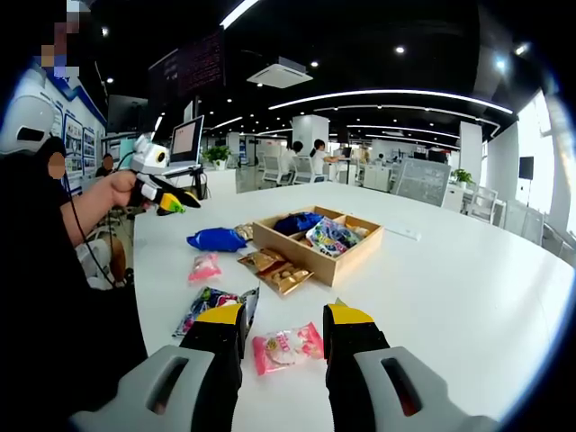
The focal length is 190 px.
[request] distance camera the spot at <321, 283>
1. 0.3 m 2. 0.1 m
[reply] 1
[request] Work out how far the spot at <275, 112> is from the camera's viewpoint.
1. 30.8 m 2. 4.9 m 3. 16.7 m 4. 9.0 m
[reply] 2
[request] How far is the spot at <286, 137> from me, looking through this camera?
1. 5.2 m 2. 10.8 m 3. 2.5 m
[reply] 1
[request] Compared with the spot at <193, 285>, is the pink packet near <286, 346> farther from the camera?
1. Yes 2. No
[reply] 2
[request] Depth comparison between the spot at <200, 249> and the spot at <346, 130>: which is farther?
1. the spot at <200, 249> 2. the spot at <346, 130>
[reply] 2
